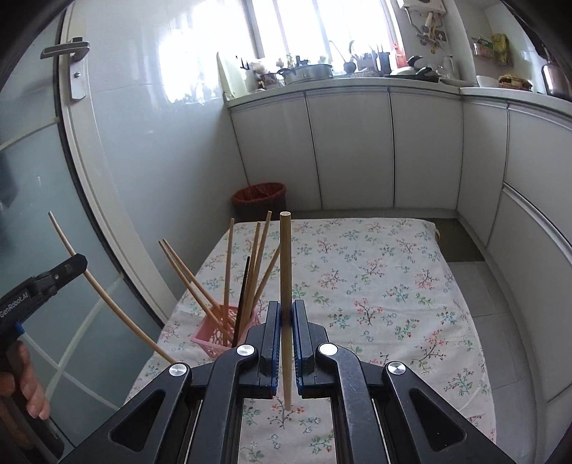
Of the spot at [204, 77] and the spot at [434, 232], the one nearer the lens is the spot at [434, 232].
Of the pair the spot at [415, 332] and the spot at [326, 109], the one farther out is the spot at [326, 109].
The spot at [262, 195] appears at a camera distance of 1.127 metres.
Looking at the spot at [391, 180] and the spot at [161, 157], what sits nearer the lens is the spot at [161, 157].
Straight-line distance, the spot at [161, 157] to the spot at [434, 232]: 0.885 metres.
